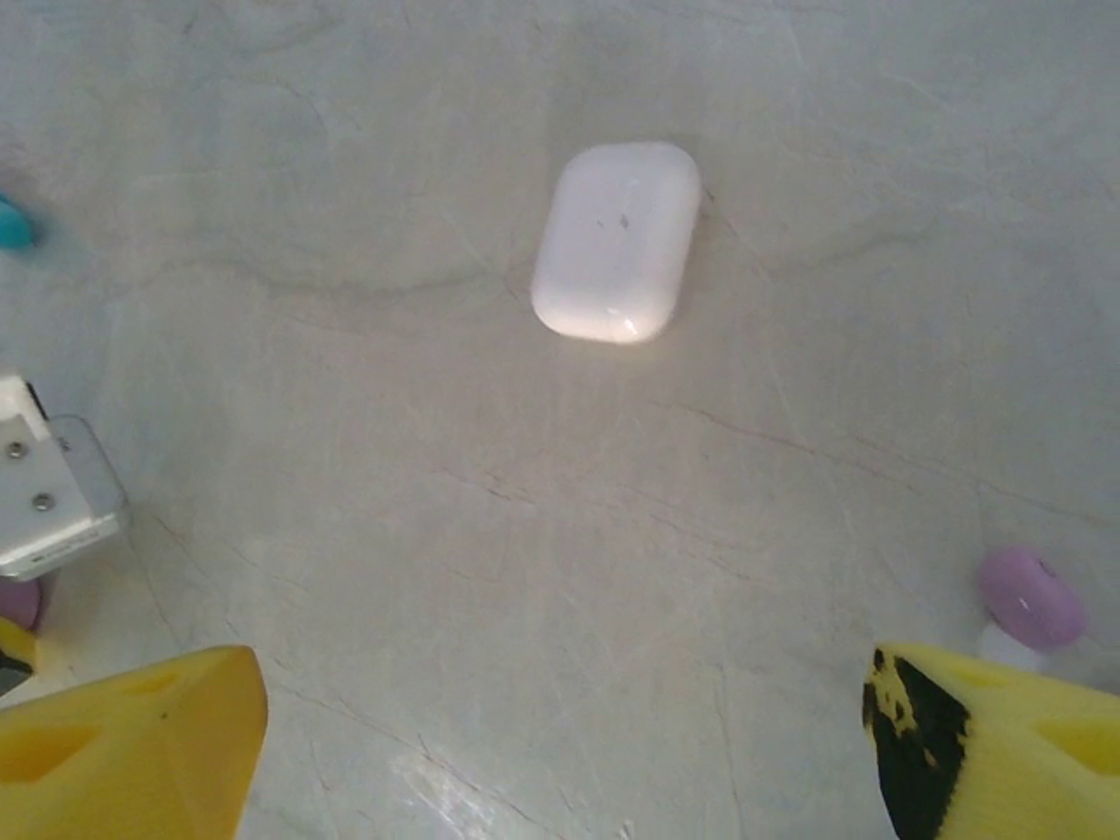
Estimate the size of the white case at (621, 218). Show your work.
True size ≈ 5.8 cm
Opposite edges: (592, 338), (641, 143)
Size in pixels = √((641 - 592)² + (338 - 143)²) = 201 px
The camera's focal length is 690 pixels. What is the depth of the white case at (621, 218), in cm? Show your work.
Depth = focal length × true size / size in pixels = 690 × 5.8 / 201 = 19.9 cm
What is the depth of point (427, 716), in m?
0.206
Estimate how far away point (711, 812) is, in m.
0.168
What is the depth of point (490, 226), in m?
0.237
